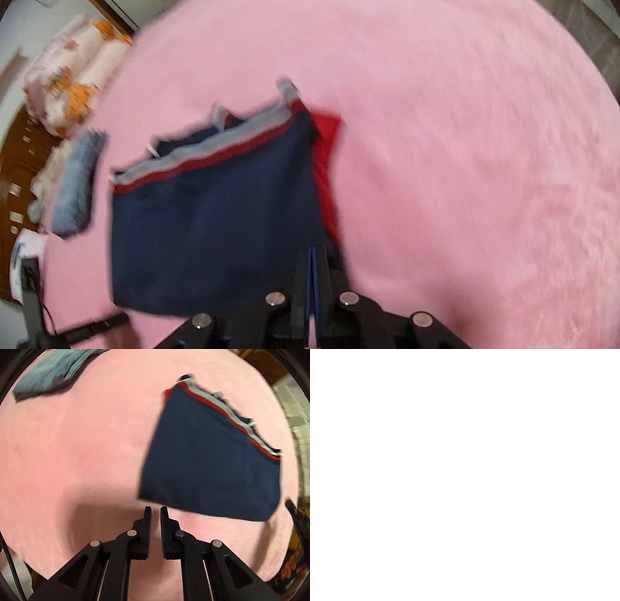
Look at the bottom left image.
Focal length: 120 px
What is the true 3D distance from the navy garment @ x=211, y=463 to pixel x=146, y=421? Around 9.5 cm.
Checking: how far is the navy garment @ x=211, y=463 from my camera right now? Its depth is about 12.9 cm.
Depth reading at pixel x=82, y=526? 11.0 cm, roughly.
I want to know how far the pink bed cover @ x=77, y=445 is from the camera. Somewhere near 11.9 cm.
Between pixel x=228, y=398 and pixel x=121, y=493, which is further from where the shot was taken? pixel x=228, y=398
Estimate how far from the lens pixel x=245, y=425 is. Estimated at 15.9 cm.
